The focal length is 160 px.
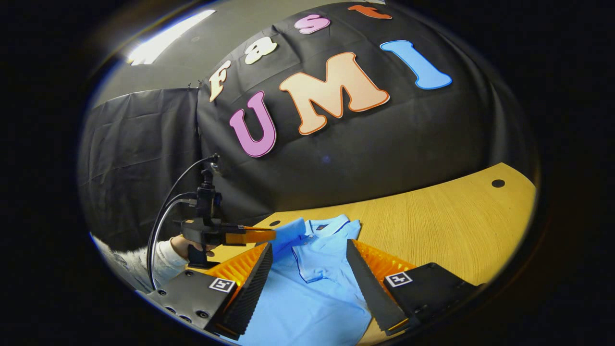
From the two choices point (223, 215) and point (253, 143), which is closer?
point (253, 143)

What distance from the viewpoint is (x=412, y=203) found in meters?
0.375

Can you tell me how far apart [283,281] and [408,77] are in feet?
2.467

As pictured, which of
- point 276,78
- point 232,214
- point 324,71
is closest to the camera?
point 324,71

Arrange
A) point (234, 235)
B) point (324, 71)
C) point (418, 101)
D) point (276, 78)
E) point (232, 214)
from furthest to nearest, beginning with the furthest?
point (232, 214) > point (276, 78) > point (324, 71) > point (418, 101) > point (234, 235)

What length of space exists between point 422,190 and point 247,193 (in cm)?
83.7

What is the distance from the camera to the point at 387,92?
0.392 meters

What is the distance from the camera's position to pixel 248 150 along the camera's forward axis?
724 mm

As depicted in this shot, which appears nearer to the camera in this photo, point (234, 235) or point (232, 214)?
point (234, 235)

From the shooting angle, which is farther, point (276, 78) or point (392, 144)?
point (276, 78)

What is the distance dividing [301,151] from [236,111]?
464 millimetres

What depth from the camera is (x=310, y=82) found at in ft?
1.630

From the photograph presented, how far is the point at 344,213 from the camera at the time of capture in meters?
0.509

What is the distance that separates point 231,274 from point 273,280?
0.824ft

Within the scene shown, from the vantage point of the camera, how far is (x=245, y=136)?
2.319ft

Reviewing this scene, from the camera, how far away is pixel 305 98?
528 mm

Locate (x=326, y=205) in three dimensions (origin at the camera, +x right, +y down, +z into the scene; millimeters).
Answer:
(83, 138, 643)

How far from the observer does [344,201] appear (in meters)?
0.601

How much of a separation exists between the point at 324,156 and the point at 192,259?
0.542 metres

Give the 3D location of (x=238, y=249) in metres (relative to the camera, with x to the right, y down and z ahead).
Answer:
(-0.252, 0.299, 0.464)

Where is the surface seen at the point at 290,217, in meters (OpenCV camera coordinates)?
(-0.073, 0.201, 0.657)

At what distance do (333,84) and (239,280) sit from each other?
2.051 ft

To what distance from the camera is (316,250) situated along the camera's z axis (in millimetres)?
326
